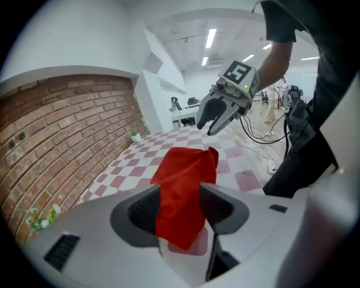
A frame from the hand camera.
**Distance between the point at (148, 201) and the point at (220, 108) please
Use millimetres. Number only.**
258

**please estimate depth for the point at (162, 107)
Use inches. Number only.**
44.6

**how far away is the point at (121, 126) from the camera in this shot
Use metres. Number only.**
0.674

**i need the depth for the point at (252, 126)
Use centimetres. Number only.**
200.1

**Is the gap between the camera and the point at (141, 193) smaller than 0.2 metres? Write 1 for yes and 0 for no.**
1

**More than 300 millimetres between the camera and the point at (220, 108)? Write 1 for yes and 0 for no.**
0

